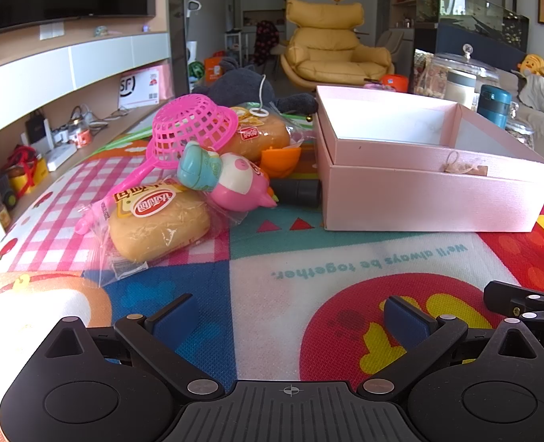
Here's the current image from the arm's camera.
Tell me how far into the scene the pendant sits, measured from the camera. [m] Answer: pendant not found
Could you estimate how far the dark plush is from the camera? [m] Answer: 0.274
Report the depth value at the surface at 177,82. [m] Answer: 2.137
